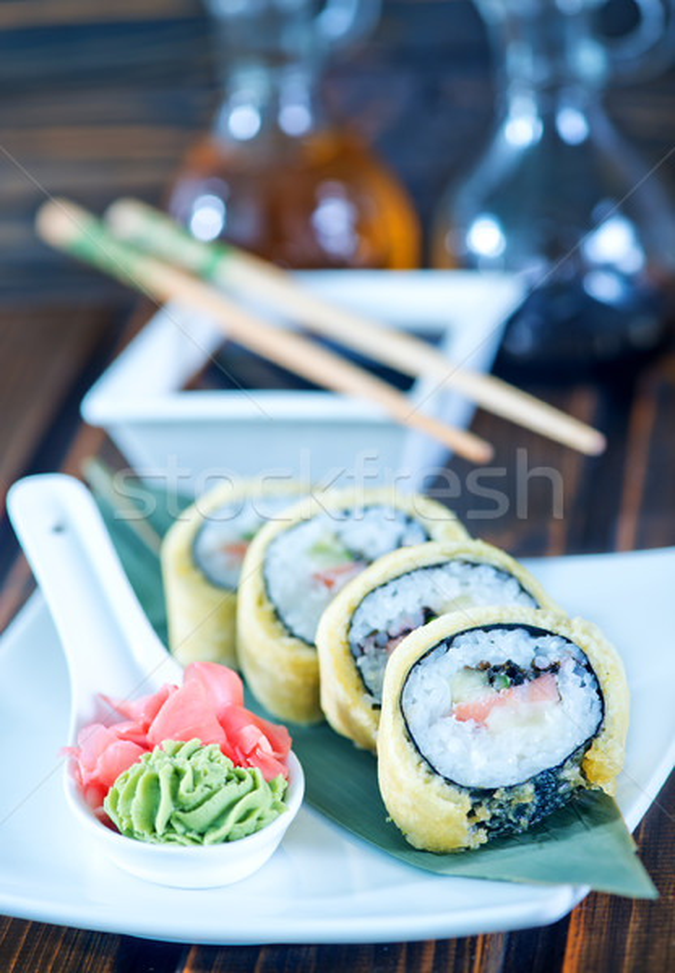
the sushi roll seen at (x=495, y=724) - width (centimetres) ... 5
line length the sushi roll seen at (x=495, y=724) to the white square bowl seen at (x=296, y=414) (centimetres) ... 13
